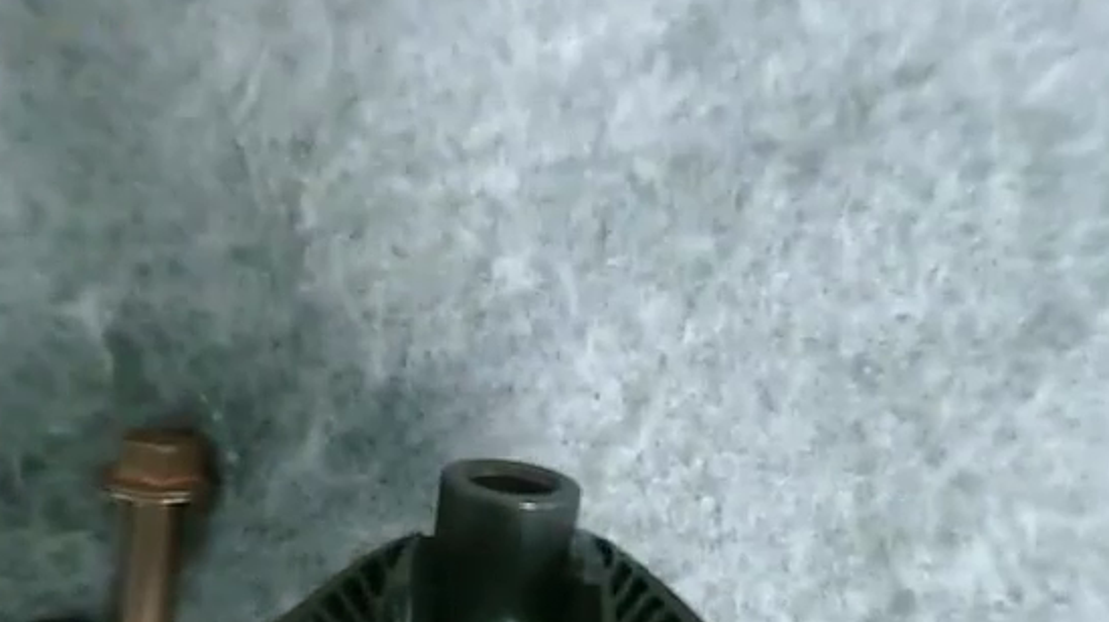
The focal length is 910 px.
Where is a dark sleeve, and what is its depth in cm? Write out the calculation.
Position in the image: (493, 604)
Edge pixels: (411, 597), (561, 617)
Span in pixels = √((561 − 411)² + (617 − 597)²) = 151 px
Real span ≈ 1.9 cm
Depth = focal length × real span / span in pixels = 910 × 1.9 / 151 = 11.5 cm
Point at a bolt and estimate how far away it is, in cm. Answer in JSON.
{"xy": [146, 584], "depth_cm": 15.9}
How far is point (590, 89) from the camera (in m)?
0.151
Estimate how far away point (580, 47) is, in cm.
15.0
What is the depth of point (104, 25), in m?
0.163
